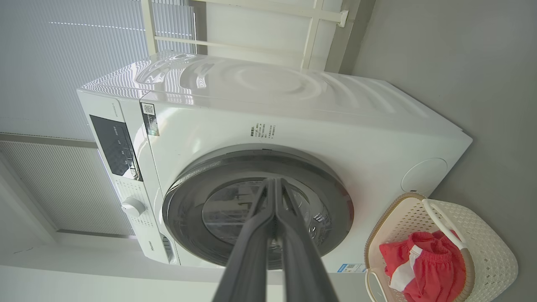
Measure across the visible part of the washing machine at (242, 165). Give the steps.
Physical size ≈ 77.4 cm
Edges: (99, 150), (435, 187)
Apparent size = √((435 - 99)² + (187 - 150)²) = 338 px
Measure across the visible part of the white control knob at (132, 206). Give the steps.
Physical size ≈ 5.3 cm
Edges: (125, 200), (140, 214)
Apparent size = √((140 - 125)² + (214 - 200)²) = 21 px
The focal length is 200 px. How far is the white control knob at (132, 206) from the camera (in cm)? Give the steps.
Distance from the camera = focal length · physical size / apparent size = 200 · 5.3 / 21 = 50.5 cm
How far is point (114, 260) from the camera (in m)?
1.682
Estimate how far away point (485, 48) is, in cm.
39.6
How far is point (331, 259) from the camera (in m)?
0.669
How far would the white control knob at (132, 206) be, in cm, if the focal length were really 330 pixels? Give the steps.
Distance from the camera = focal length · physical size / apparent size = 330 · 5.3 / 21 = 83.3 cm
